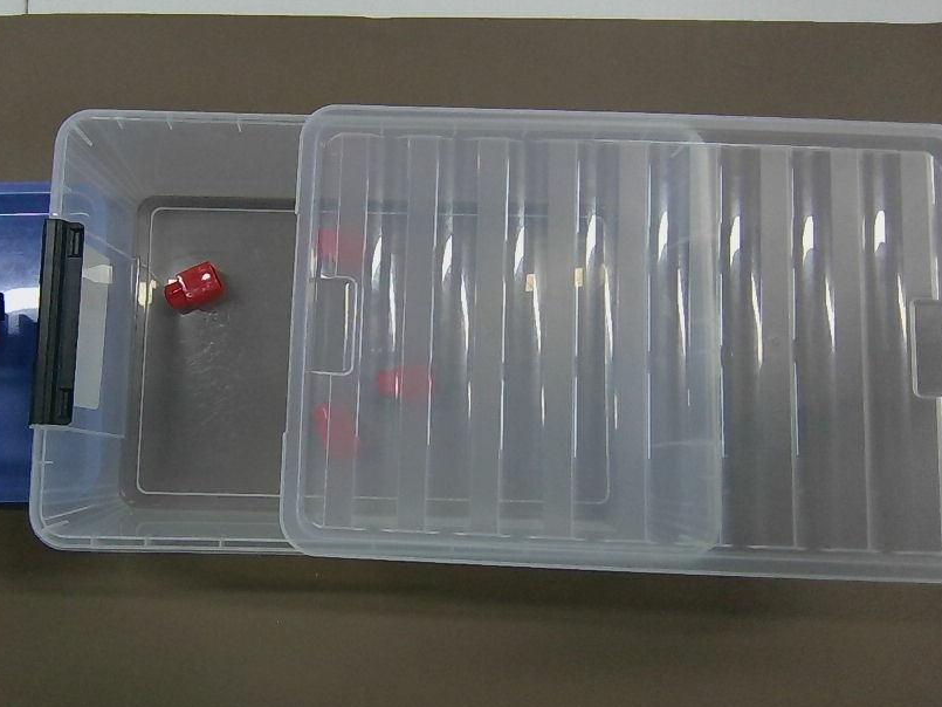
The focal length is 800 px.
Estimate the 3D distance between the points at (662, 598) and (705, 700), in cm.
10.7
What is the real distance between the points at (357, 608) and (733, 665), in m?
0.387
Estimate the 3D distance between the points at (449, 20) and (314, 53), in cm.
15.6
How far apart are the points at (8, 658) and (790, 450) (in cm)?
76.5
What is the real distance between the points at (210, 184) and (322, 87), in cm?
16.5
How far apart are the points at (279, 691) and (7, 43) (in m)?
0.761
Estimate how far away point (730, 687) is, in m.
0.817
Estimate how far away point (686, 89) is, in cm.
88.8
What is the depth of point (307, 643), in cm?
82.4
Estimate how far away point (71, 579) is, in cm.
83.6
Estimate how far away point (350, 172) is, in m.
0.700
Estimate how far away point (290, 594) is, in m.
0.833
